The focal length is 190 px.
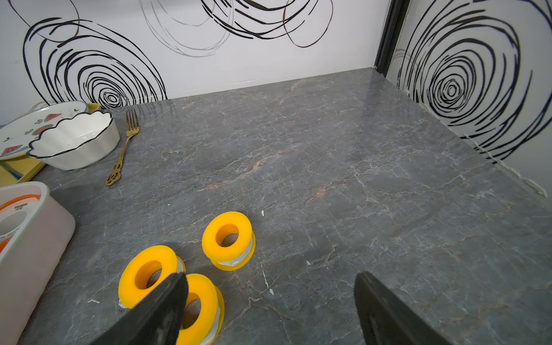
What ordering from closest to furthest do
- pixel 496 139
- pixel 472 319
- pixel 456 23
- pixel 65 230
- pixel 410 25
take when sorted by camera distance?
pixel 472 319, pixel 65 230, pixel 496 139, pixel 456 23, pixel 410 25

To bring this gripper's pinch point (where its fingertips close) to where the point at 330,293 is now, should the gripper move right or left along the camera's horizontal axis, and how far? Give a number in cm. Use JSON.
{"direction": "right", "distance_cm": 6.0}

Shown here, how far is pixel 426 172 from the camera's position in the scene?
0.281m

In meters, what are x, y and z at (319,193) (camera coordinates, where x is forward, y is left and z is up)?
(0.275, -0.070, -0.030)

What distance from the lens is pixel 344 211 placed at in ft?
0.833

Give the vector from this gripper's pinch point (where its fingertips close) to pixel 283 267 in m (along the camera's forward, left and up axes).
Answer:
(0.120, -0.015, -0.049)

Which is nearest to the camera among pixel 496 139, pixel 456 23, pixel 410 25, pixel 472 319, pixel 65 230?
pixel 472 319

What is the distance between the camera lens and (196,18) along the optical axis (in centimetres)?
45.3

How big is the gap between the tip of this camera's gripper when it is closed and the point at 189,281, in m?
0.134

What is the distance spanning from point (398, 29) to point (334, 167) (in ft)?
1.425

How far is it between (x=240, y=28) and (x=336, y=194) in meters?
0.442

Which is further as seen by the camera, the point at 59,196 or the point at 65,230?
the point at 59,196

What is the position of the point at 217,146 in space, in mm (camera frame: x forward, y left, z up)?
(371, 101, 45)

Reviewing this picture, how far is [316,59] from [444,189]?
42.6 centimetres

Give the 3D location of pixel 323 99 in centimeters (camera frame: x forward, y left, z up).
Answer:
(44.7, -12.4, 15.6)

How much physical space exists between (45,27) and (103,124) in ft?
0.821

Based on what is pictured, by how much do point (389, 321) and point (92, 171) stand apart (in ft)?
1.558

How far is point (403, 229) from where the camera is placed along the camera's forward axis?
23.0 centimetres

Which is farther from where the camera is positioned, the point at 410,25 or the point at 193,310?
the point at 410,25

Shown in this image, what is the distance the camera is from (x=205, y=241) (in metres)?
0.218

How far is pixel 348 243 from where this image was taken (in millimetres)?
226

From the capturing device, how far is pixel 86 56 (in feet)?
1.554

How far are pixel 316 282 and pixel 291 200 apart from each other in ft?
0.334

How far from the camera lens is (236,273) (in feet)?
0.708

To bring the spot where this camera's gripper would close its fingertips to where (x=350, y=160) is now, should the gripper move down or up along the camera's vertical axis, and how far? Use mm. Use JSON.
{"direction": "up", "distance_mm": 67}

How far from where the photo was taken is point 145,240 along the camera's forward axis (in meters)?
0.254
